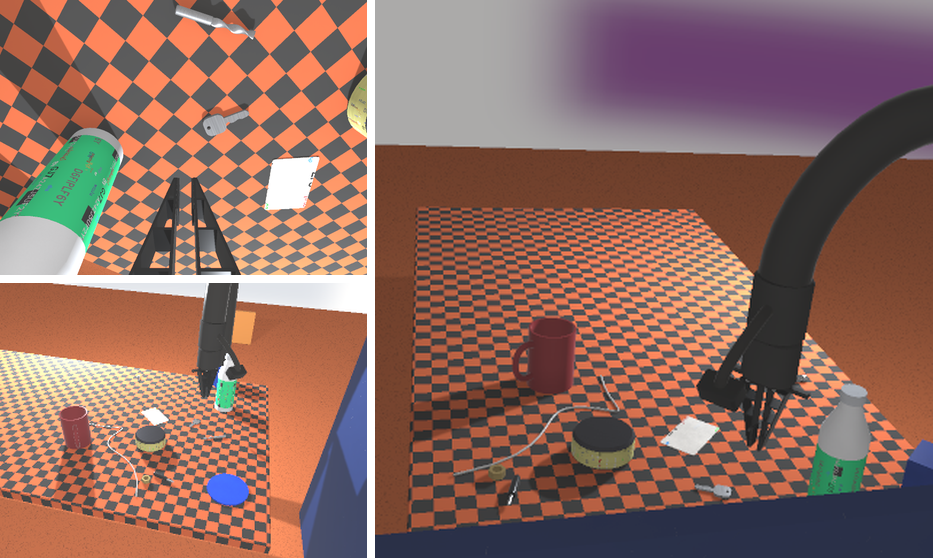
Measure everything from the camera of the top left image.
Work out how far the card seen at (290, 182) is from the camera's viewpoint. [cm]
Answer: 27.0
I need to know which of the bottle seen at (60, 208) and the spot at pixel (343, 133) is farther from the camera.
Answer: spot at pixel (343, 133)
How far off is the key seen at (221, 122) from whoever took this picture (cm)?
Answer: 22.3
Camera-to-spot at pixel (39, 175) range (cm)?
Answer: 17.1
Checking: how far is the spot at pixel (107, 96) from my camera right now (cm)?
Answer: 21.1
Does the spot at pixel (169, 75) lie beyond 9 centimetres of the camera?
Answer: yes
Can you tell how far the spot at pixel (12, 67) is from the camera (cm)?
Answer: 19.7
